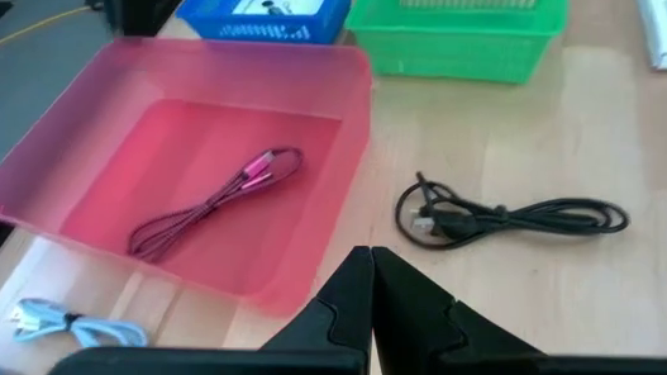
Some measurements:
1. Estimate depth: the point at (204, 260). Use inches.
11.6 inches
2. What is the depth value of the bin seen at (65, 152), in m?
0.346 meters
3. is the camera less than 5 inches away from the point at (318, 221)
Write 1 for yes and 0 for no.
0
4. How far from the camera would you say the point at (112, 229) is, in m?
0.328 meters
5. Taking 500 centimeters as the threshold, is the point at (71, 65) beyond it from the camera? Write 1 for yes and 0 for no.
0
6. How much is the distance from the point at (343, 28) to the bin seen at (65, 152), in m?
0.287 meters
